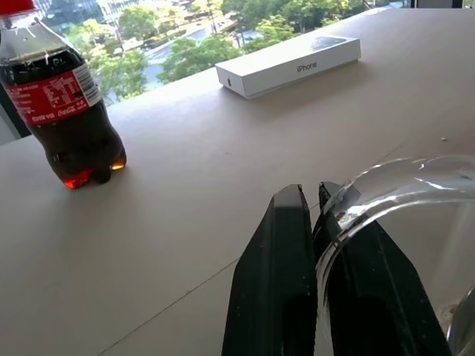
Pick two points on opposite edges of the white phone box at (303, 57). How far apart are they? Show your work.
Physical span ~ 21.2 cm
Edge pixels: (223, 84), (359, 39)
Apparent span = sqrt((359 - 223)**2 + (84 - 39)**2) = 143 px
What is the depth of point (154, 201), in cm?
29.7
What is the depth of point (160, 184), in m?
0.32
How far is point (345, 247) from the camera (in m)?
0.07
